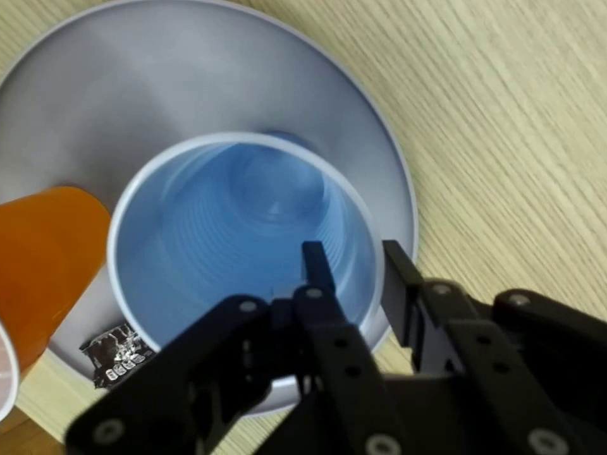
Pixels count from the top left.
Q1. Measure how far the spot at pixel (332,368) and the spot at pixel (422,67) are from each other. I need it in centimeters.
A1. 19.4 centimeters

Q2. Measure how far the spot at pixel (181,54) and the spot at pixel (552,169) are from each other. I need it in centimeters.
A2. 20.5 centimeters

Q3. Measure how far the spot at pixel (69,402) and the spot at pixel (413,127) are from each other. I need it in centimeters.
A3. 31.7 centimeters

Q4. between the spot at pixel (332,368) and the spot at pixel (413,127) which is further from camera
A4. the spot at pixel (413,127)

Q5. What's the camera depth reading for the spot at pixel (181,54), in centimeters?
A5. 23.6 centimeters

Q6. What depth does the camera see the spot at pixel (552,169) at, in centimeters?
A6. 25.6 centimeters

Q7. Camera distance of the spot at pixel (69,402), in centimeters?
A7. 34.3 centimeters

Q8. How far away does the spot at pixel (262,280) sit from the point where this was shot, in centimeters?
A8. 22.7 centimeters

